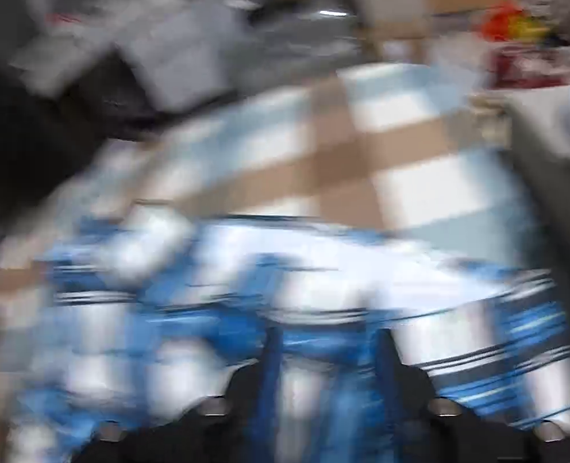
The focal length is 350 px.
### how far away is point (418, 26) from the camera in this shot
Give it in inches.
approx. 44.0 inches

### what is distance of point (79, 31) to the camera
Give it in inches.
approx. 48.2 inches

### Tell me if point (411, 18) is beyond 30 inches from the camera.
yep

### Okay, point (178, 48) versus point (56, 174): which one's closer to the camera?
point (178, 48)

### Depth to point (196, 193), please. Give it in inches.
approx. 13.5 inches

### Depth of point (366, 181) from the viewer (inches)?
approx. 10.3 inches

### Estimate the distance that separates point (56, 174) and point (418, 26). Give it in inches.
approx. 75.8 inches

